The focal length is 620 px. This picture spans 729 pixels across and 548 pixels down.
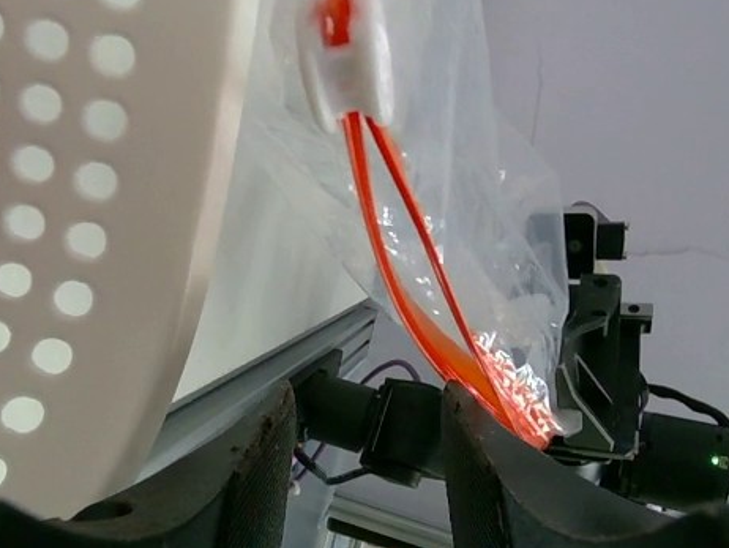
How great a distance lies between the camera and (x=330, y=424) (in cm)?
53.7

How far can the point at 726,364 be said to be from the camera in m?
0.750

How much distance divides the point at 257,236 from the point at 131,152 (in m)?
0.261

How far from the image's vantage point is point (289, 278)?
0.457 meters

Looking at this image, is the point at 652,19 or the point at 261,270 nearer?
the point at 261,270

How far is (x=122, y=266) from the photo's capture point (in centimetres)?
11.9

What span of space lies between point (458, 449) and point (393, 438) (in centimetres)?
41.0

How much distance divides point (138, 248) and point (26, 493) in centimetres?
4.8

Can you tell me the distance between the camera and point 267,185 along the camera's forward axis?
1.223 ft

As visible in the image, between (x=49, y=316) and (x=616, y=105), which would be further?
(x=616, y=105)

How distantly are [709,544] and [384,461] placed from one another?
0.490 metres

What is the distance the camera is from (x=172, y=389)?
0.123 m

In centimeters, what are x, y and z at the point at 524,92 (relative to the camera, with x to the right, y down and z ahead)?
(20.3, -22.8, 79.2)

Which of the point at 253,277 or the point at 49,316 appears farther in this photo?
the point at 253,277

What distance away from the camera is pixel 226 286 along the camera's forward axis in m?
0.352

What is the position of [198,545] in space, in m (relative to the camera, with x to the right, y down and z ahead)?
(-0.019, 0.030, 0.067)

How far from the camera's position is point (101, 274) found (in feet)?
0.391

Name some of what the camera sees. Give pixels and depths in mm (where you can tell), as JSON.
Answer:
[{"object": "zipper", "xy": [415, 283]}, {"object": "basket wall", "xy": [52, 172], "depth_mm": 119}]
